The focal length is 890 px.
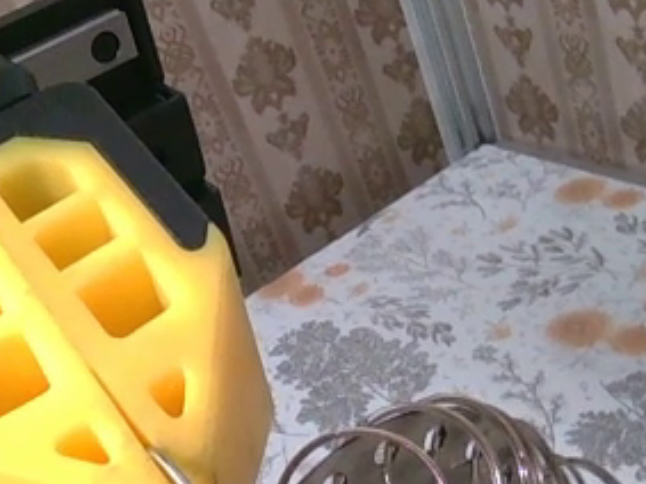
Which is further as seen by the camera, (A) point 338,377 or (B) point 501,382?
(A) point 338,377

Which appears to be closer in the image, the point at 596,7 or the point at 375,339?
the point at 375,339

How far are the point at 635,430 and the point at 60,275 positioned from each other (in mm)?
496

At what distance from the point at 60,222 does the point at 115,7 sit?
0.063 m

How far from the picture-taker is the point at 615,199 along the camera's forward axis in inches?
29.84

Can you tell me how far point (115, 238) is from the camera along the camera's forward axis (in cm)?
12.2

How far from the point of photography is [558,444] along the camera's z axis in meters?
0.555

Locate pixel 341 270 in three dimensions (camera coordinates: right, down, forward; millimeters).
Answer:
(14, 26, 807)

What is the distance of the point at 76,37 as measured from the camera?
16.2 centimetres

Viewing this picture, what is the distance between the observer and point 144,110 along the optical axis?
174 mm

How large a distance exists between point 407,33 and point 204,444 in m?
0.844

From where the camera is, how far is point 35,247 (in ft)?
0.381

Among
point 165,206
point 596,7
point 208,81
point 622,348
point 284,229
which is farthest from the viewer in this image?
point 284,229

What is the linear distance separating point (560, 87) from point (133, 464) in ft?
2.617

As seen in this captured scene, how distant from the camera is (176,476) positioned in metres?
0.098

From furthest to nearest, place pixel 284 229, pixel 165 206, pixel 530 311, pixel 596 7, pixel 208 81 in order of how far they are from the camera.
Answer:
pixel 284 229 → pixel 208 81 → pixel 596 7 → pixel 530 311 → pixel 165 206

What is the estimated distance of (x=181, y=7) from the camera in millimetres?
784

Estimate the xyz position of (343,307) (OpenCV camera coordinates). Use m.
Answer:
(0.015, 0.055, 0.756)

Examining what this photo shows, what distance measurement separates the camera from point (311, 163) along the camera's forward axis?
35.27 inches

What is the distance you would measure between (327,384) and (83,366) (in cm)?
57.8

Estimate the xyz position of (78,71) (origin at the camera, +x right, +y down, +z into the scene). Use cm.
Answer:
(-4.6, -3.2, 16.4)

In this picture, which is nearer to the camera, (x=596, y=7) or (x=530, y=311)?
(x=530, y=311)

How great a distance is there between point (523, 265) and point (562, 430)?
0.185m
